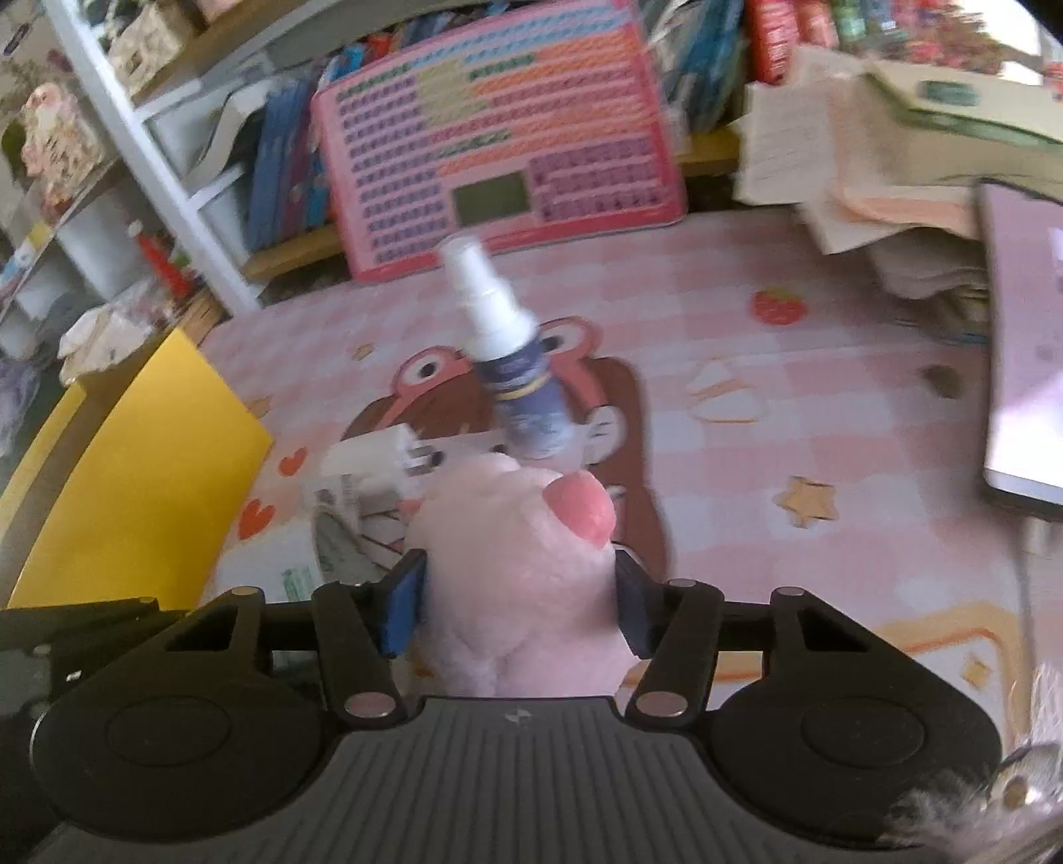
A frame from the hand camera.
the spray bottle width (real): 3 cm
the pink plush toy at (518, 595) / the spray bottle at (503, 349) distance: 12 cm
